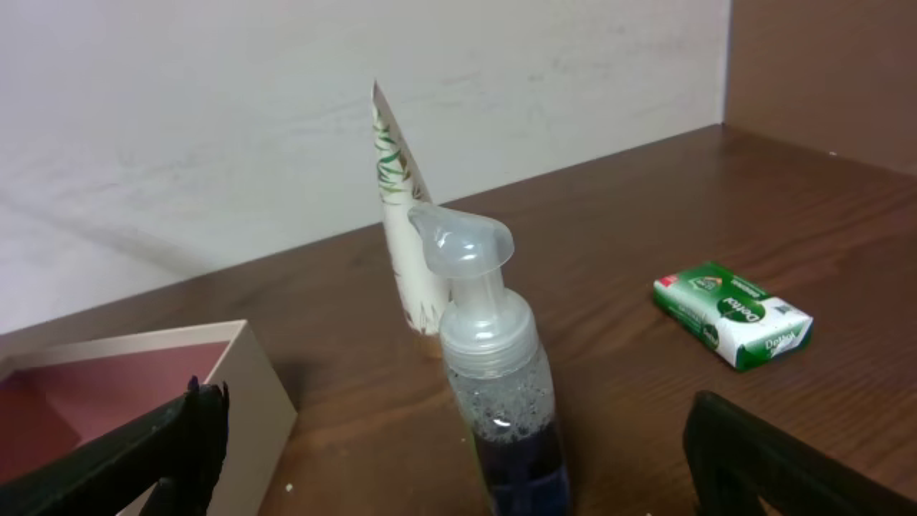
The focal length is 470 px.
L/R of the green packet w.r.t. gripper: right
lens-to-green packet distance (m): 0.299
